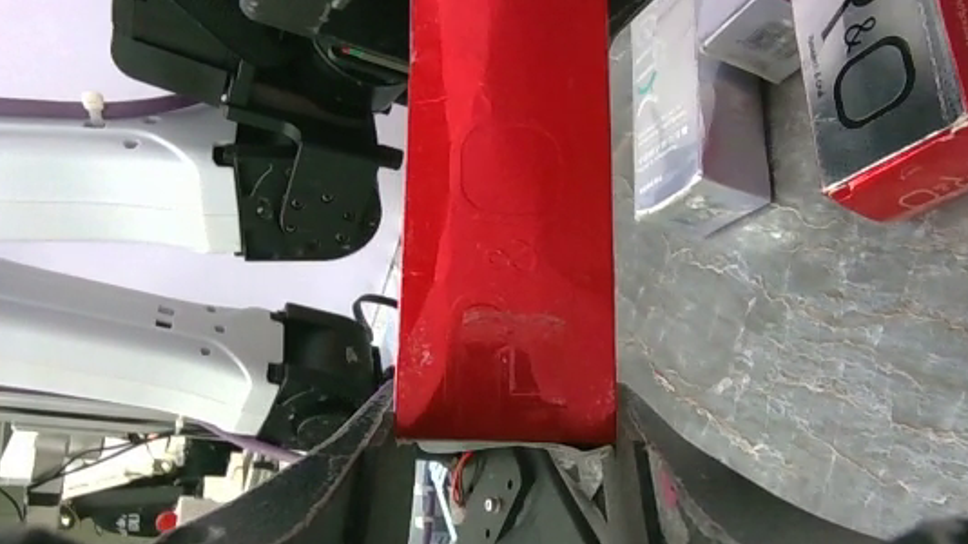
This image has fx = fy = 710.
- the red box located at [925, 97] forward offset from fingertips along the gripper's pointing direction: 8.2 cm
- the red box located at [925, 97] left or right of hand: right
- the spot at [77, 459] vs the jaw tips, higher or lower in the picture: lower
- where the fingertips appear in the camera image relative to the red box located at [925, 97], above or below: below
